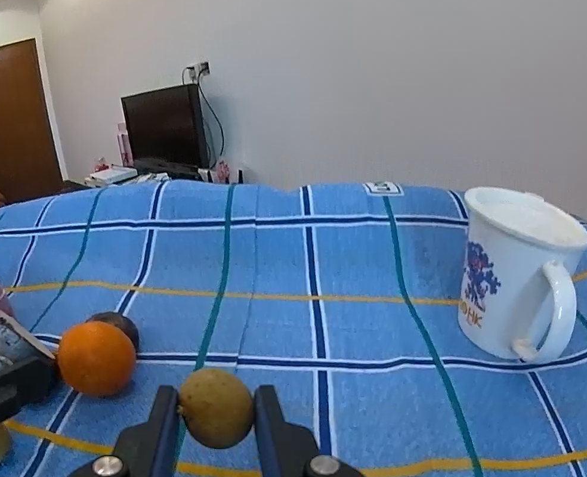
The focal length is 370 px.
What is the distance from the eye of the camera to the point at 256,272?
0.31m

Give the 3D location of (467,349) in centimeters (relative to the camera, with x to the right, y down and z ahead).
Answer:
(12.7, 7.0, 23.0)

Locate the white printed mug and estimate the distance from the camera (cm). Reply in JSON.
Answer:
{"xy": [516, 278], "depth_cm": 19.7}

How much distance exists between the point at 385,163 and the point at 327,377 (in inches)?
46.74

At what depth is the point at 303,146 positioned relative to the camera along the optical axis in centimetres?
150.5

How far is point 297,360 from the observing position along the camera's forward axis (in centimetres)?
21.9

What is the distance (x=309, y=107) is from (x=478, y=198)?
128.4 centimetres

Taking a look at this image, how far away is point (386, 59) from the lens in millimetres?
1138

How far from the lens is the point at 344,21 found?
117.2 cm

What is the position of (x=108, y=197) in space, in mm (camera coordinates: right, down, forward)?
(-201, -52, 367)

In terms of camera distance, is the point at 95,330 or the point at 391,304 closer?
the point at 95,330

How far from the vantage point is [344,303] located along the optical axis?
0.28 meters

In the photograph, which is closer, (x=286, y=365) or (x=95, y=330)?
(x=95, y=330)

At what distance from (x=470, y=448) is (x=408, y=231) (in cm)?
20.4

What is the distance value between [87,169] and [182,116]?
216.7 centimetres

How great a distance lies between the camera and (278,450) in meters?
0.08

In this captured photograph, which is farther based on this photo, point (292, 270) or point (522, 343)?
point (292, 270)

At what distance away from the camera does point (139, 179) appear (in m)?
1.99
